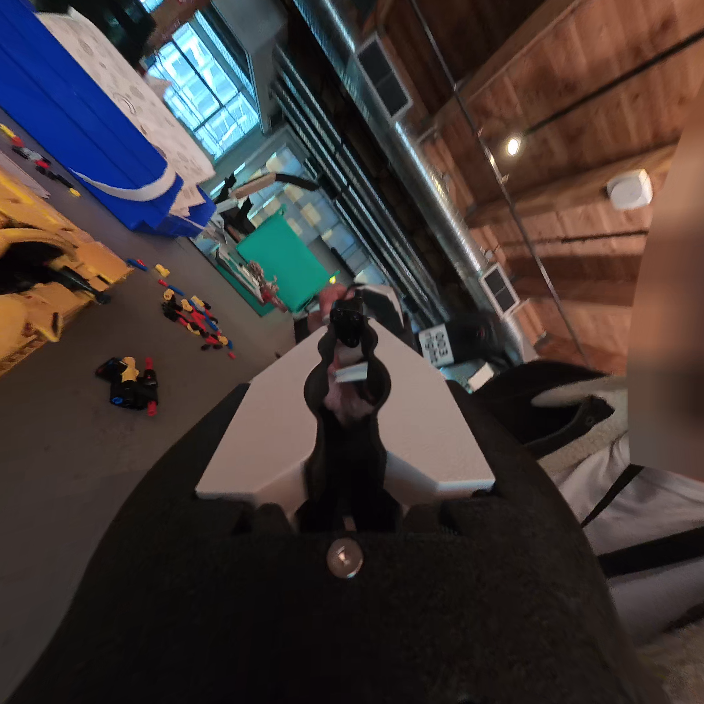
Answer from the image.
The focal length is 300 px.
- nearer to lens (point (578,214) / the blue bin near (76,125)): The blue bin near (76,125).
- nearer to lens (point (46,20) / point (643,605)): Point (643,605).
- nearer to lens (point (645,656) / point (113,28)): Point (645,656).
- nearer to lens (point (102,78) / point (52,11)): Point (102,78).
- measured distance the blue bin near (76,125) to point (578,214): 396.7 cm.
